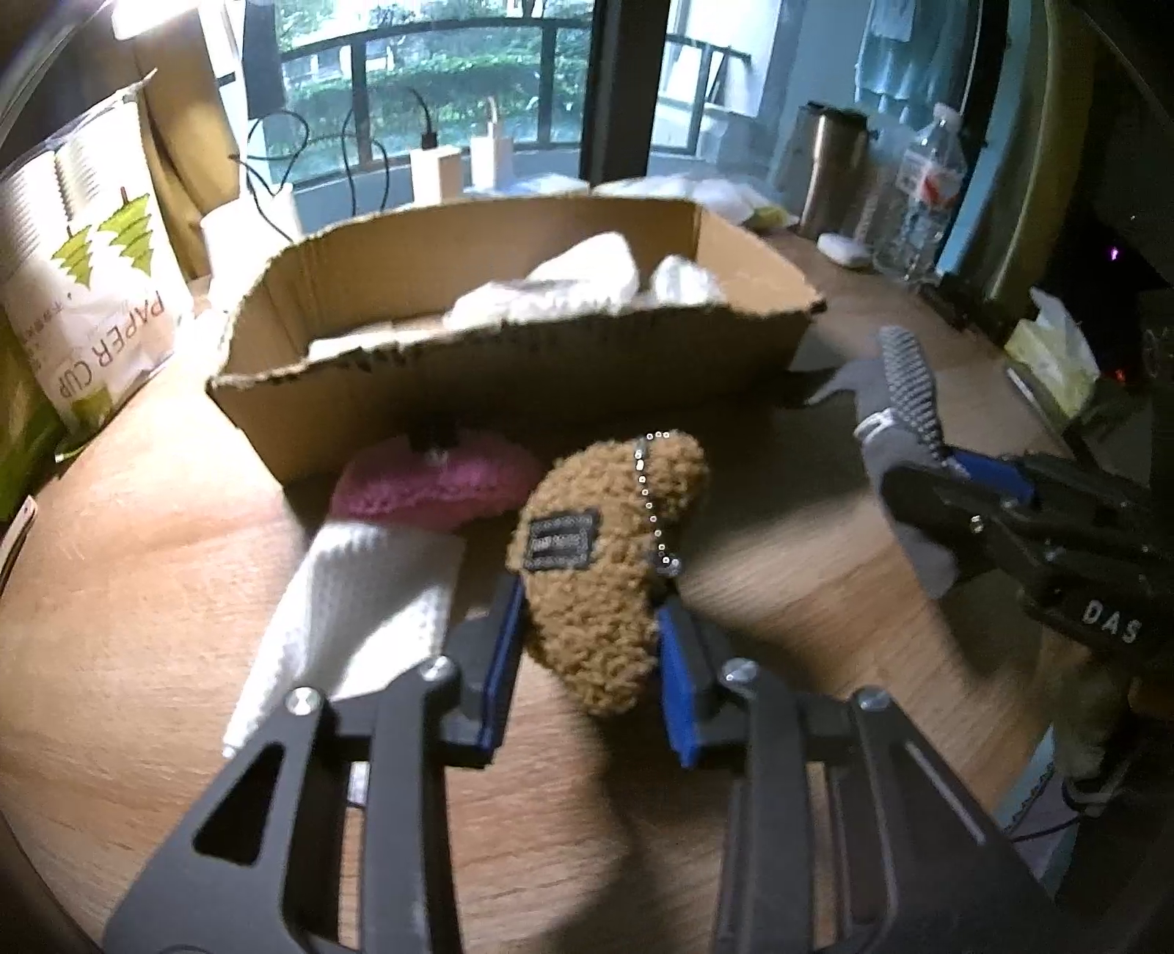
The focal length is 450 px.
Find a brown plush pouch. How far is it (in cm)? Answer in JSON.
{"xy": [606, 569], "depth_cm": 10.2}
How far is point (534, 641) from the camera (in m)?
0.104
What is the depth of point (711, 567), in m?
0.164
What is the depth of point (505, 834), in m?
0.101
